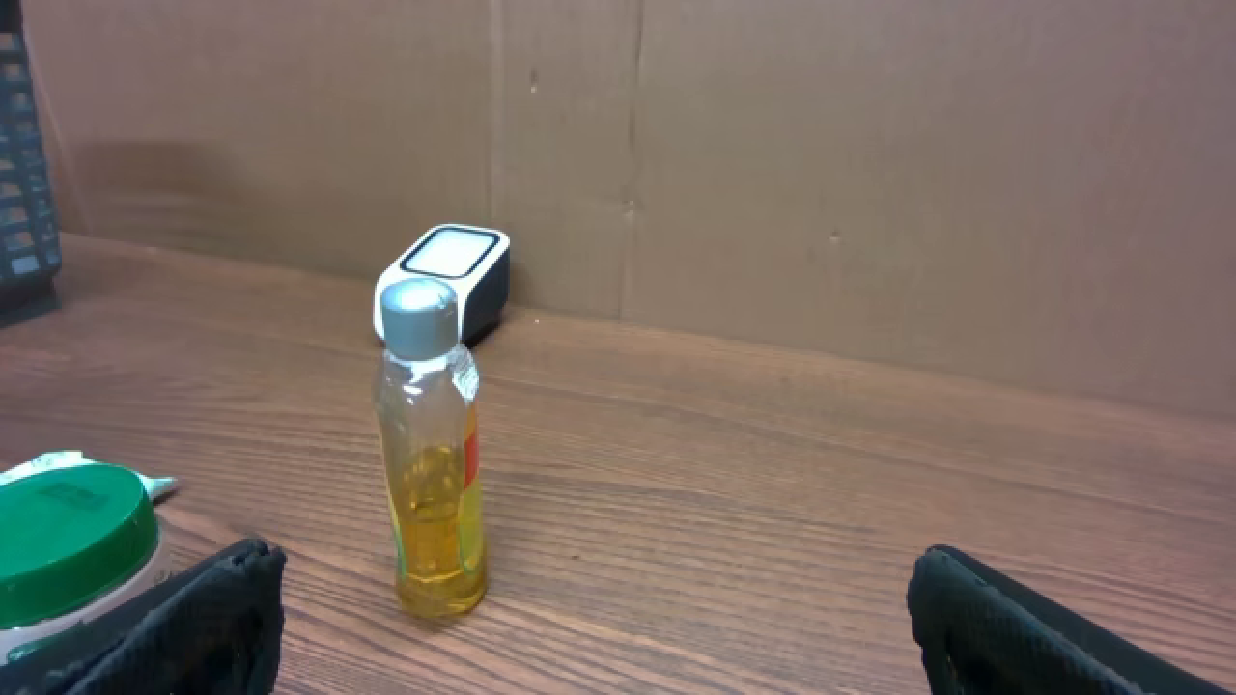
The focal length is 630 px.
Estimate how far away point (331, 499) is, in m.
0.382
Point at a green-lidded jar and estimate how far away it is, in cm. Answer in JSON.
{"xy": [84, 549], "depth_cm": 22.8}
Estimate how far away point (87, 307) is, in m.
0.612
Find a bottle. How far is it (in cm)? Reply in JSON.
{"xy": [427, 385], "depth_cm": 26.3}
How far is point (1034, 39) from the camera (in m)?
0.476
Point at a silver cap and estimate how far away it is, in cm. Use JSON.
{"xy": [418, 300], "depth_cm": 25.4}
